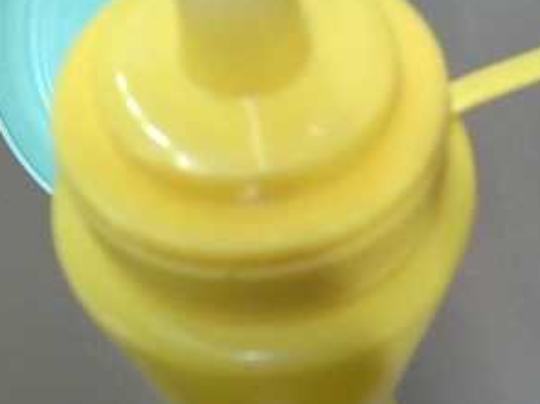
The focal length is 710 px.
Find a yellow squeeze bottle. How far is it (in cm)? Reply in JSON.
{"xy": [263, 195], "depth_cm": 7.2}
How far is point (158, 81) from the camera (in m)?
0.073
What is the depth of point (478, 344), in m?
0.375
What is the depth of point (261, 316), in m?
0.076
